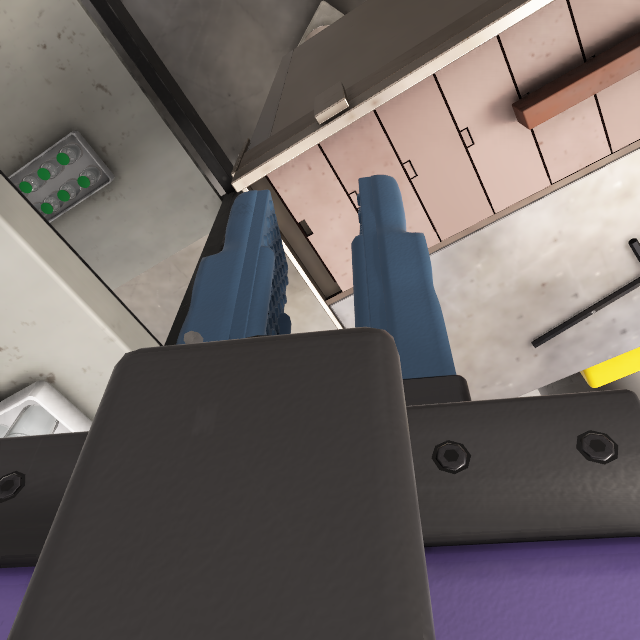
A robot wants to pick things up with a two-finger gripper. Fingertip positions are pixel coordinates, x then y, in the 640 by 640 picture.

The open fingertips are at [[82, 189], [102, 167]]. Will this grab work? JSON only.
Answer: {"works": true}

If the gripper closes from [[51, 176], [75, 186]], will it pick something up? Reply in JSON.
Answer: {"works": false, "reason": "misses"}

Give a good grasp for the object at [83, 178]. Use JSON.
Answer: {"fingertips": [[81, 167], [99, 185]]}

